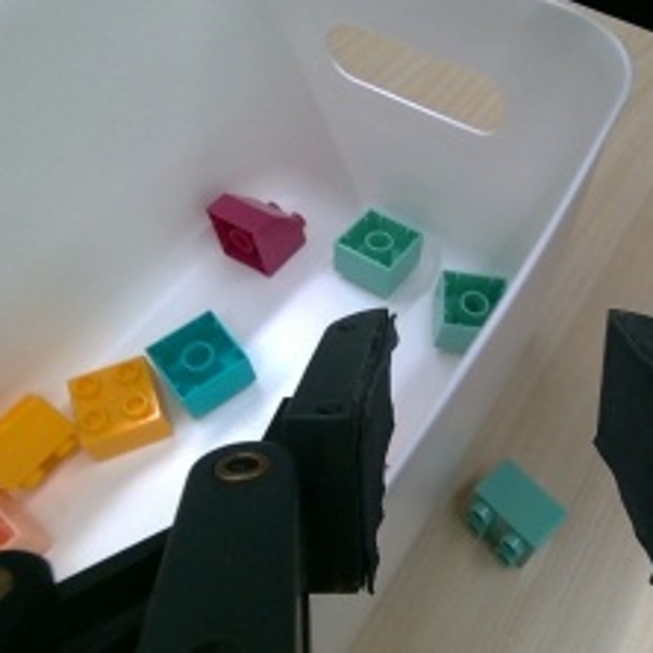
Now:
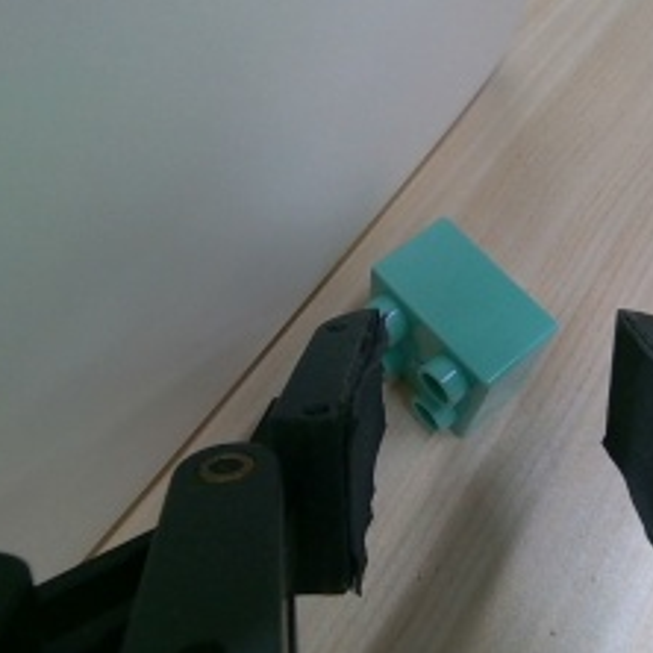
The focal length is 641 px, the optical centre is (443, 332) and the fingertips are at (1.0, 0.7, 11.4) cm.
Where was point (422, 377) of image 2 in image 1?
[500, 542]
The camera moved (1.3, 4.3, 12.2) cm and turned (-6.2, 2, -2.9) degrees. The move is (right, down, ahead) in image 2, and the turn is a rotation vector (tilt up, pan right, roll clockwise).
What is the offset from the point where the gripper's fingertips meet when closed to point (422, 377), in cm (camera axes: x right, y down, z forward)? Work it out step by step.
Same point in image 1: (500, 542)
Lens distortion: small
Corrected for the turn = (500, 542) rotated by (6.2, -2, 2.9) degrees = (468, 469)
Shift in y = 469 − 377 = 92 px
Pixels from centre = 469 − 332 = 137 px
Depth = (focal length × move down − pixels from centre × move ahead) ÷ shift = (641 × 4.3 − 137 × 12.2) ÷ 92 = (2756.3 − 1671.4) ÷ 92 = 1084.9 ÷ 92 = 11.8 cm
Right of the camera = (x − centre x) × depth ÷ focal length = (422 − 443) × 11.8 ÷ 641 = -0.4 cm
Down from the camera = (y − centre y) × depth ÷ focal length = (377 − 332) × 11.8 ÷ 641 = 0.8 cm
Offset = (right, down, depth) − fingertips = (-0.4, 0.8, 11.8) − (1.0, 0.7, 11.4) = (-1.4, 0.1, 0.4) cm
Is that point where the fingertips would close? yes
